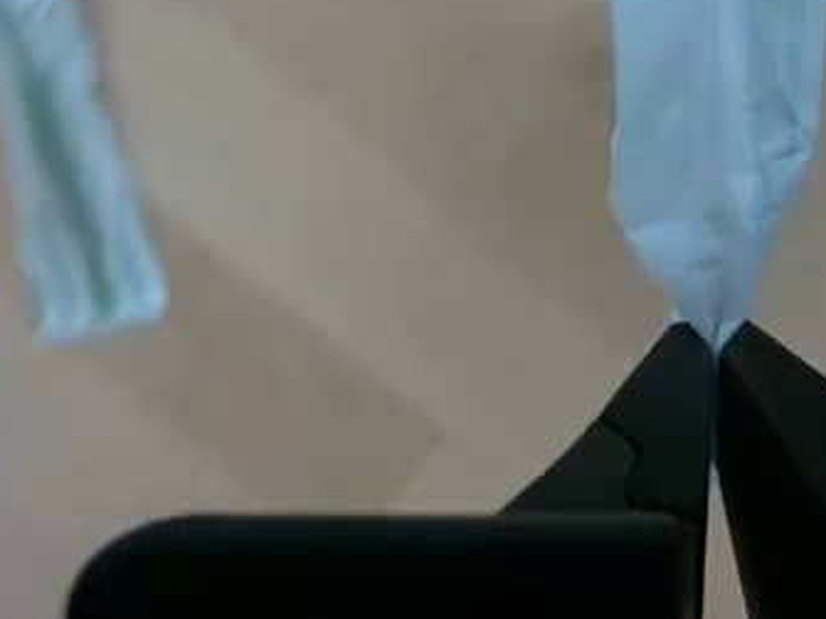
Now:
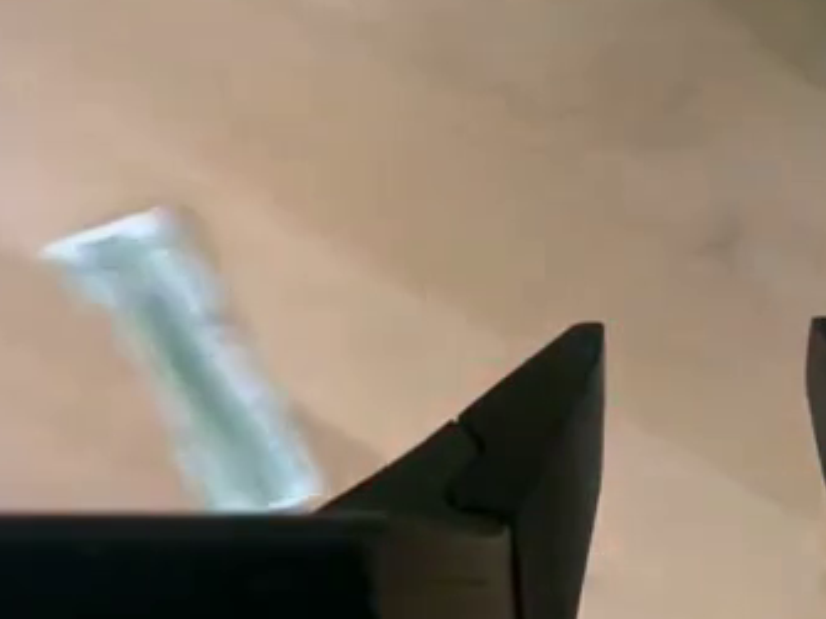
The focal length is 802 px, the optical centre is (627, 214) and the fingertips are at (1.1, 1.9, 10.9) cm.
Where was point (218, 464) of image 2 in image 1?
[66, 260]
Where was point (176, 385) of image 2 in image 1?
[35, 159]
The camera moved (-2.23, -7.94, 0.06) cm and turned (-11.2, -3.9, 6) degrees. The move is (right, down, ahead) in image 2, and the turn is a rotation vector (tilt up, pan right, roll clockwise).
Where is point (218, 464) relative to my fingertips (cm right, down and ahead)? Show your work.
Same point in image 1: (66, 260)
Lens distortion: small
With the camera's turn undone = (66, 260) rotated by (11.2, 3.9, -6) degrees = (143, 158)
Parallax in y = 158 − 464 = -306 px
Pixels from centre = 158 − 214 = -56 px
Depth = (focal length × move down − pixels from centre × move ahead) ÷ parallax = (802 × (-7.94) − (-56) × 0.06) ÷ (-306) = (-6367.88 − (-3.36)) ÷ (-306) = -6364.52 ÷ (-306) = 20.8 cm
Right of the camera = (x − centre x) × depth ÷ focal length = (218 − 627) × 20.8 ÷ 802 = -10.6 cm
Down from the camera = (y − centre y) × depth ÷ focal length = (464 − 214) × 20.8 ÷ 802 = 6.5 cm
From the fingertips = (right, down, depth) − fingertips = (-10.6, 6.5, 20.8) − (1.1, 1.9, 10.9) = (-11.7, 4.6, 9.9) cm
Between the fingers? no
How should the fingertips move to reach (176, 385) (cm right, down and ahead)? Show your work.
Same point in image 1: (35, 159)
Lens distortion: small
With the camera's turn undone = (35, 159) rotated by (11.2, 3.9, -6) degrees = (92, 63)
Parallax in y = 63 − 385 = -322 px
Pixels from centre = 63 − 214 = -151 px
Depth = (focal length × move down − pixels from centre × move ahead) ÷ parallax = (802 × (-7.94) − (-151) × 0.06) ÷ (-322) = (-6367.88 − (-9.06)) ÷ (-322) = -6358.82 ÷ (-322) = 19.7 cm
Right of the camera = (x − centre x) × depth ÷ focal length = (176 − 627) × 19.7 ÷ 802 = -11.1 cm
Down from the camera = (y − centre y) × depth ÷ focal length = (385 − 214) × 19.7 ÷ 802 = 4.2 cm
From the fingertips = (right, down, depth) − fingertips = (-11.1, 4.2, 19.7) − (1.1, 1.9, 10.9) = (-12.2, 2.3, 8.8) cm
Between the fingers? no
